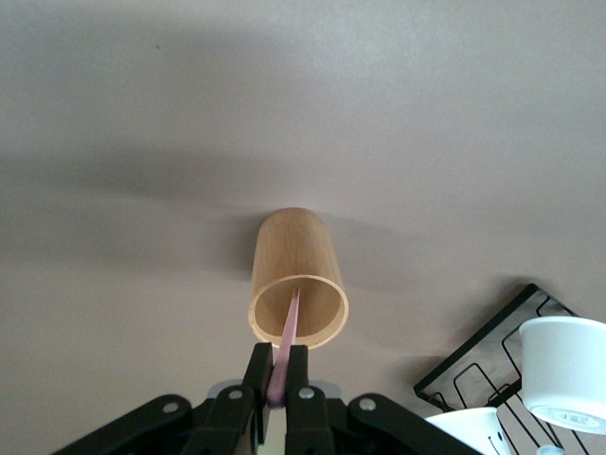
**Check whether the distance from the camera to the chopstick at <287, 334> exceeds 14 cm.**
yes

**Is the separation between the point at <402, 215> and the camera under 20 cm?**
no

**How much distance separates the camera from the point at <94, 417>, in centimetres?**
about 52.4 cm

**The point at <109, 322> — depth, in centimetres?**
about 44.5 cm

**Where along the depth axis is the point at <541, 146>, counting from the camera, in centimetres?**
about 37.4 cm

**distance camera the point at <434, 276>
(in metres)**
about 0.441 m

